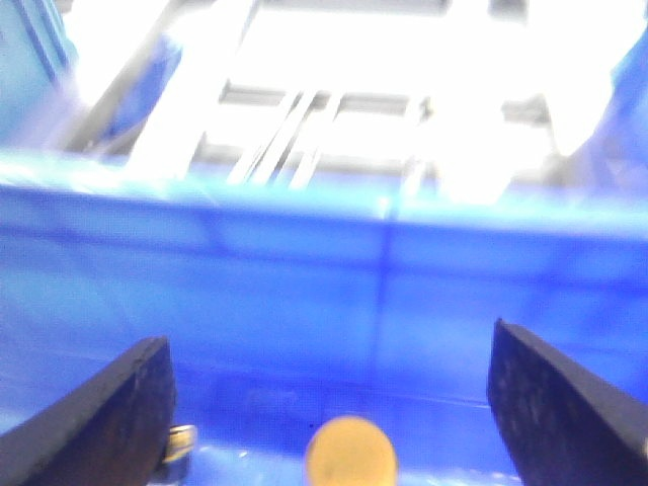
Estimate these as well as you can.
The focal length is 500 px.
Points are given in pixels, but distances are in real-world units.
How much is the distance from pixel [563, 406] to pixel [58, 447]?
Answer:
0.080 meters
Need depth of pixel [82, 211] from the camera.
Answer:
0.225 meters
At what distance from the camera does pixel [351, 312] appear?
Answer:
0.259 meters
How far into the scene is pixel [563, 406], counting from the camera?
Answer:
0.085 meters
